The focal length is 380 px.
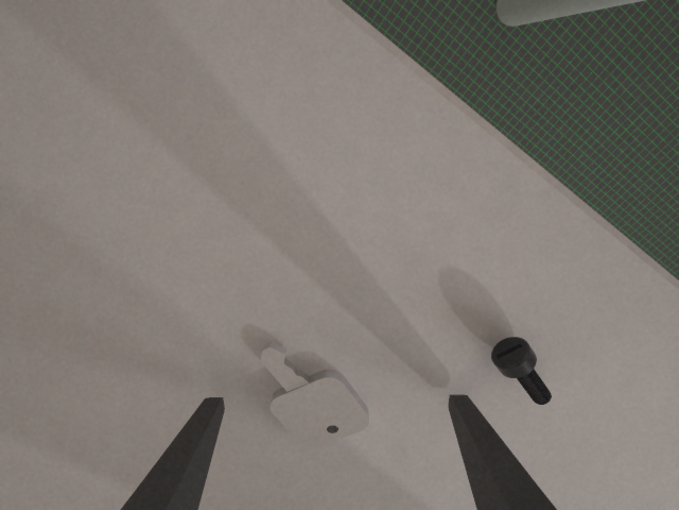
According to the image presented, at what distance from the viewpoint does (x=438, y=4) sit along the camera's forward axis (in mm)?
873

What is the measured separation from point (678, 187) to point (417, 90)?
1351 mm

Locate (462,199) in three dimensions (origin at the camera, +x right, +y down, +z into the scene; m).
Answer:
(0.031, -0.014, 0.097)

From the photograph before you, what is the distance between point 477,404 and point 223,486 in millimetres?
104

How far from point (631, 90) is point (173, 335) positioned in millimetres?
1219

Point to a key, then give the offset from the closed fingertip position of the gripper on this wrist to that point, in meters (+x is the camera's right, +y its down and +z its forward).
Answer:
[313, 401], offset (-0.008, 0.000, 0.000)

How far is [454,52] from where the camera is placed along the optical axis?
916 millimetres

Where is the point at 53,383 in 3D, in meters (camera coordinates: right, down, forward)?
(-0.095, 0.043, 0.127)

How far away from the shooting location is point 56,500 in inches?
6.19

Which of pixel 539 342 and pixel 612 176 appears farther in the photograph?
pixel 612 176

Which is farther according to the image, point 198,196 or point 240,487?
point 240,487

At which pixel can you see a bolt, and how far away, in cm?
(520,366), 10.7 cm

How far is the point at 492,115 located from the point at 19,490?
107.6 centimetres

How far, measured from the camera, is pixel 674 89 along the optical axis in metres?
0.948

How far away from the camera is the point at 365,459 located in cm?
14.3

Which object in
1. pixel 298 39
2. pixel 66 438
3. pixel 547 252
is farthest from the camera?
pixel 66 438

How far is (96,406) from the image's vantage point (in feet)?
0.433

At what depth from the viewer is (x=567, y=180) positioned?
1.054 meters

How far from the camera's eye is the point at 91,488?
0.153 m
